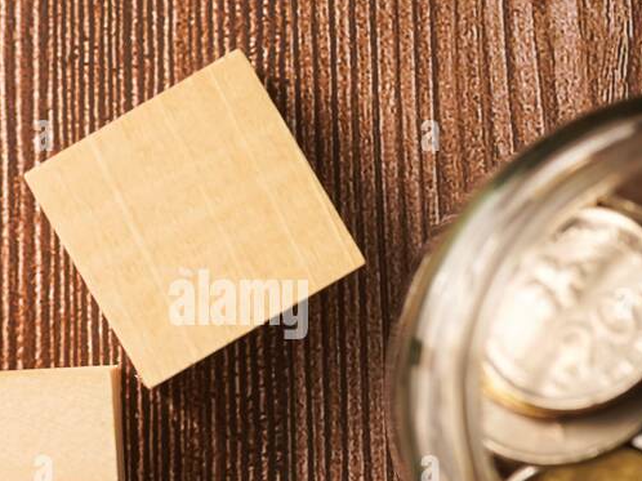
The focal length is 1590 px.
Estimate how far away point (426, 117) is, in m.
0.21
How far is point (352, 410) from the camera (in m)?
0.21
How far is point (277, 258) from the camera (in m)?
0.20
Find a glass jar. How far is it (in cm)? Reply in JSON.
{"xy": [475, 475], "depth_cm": 16.4}
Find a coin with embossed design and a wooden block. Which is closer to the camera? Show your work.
Coin with embossed design: pixel (583, 316), depth ≈ 17.2 cm
Wooden block: pixel (194, 217), depth ≈ 19.7 cm
Compare the depths: 17.2 < 19.7
Answer: coin with embossed design
